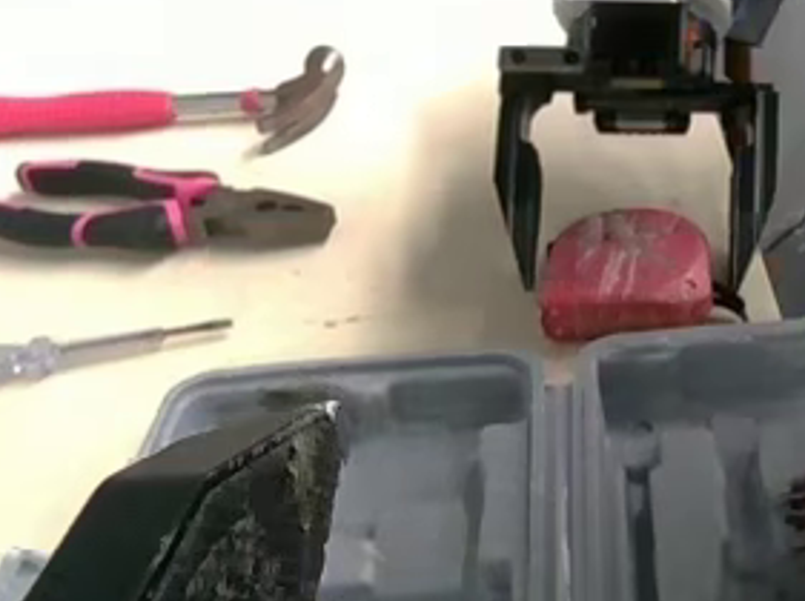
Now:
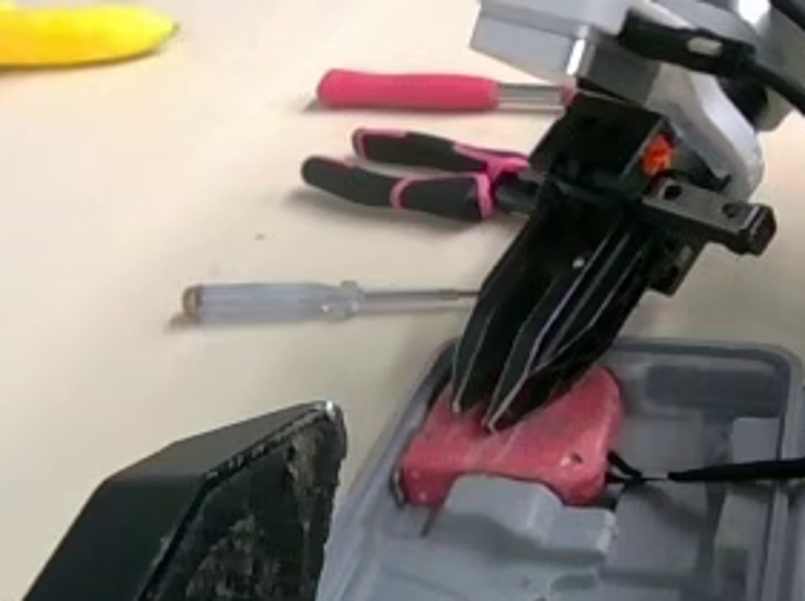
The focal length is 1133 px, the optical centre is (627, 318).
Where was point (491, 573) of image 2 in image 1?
out of view
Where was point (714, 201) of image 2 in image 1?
moved
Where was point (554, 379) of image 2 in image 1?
hidden
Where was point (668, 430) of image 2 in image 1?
[418, 447]
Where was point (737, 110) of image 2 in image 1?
moved
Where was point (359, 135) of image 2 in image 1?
[24, 170]
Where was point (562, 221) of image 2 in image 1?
moved
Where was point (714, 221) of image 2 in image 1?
moved
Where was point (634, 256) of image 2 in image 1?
moved
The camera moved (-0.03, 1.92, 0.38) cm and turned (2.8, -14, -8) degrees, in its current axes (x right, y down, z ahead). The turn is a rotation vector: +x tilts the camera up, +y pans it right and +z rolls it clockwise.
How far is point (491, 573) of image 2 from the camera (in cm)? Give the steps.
Match in image 1: out of view, so can't triangulate
Depth ~ 29.2 cm
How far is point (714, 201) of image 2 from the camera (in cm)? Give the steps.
Match in image 1: it moved, so can't triangulate
Depth ~ 32.1 cm
